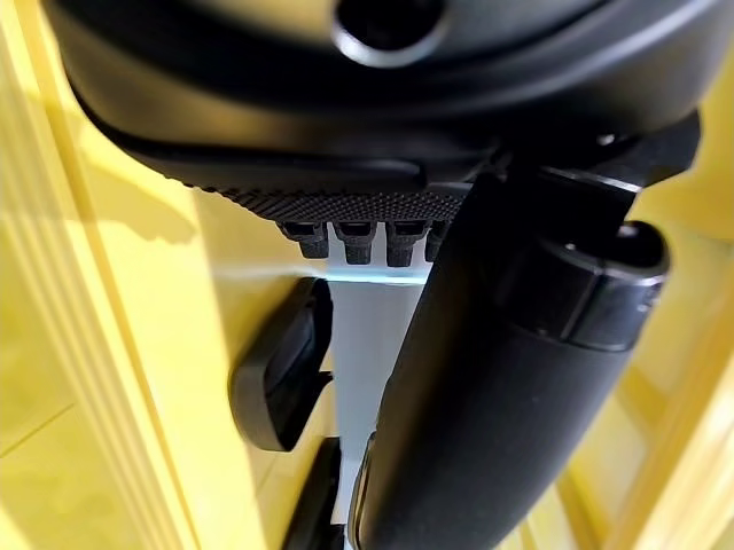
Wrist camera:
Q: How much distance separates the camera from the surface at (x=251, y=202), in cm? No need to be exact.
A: 8 centimeters
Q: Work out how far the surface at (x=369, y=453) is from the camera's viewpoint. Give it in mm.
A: 77 millimeters
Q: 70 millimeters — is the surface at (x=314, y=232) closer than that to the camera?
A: nope
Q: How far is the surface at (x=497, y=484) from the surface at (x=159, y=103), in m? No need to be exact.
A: 0.08 meters
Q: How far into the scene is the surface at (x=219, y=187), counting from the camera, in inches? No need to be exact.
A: 3 inches
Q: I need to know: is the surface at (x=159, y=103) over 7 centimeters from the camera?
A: nope
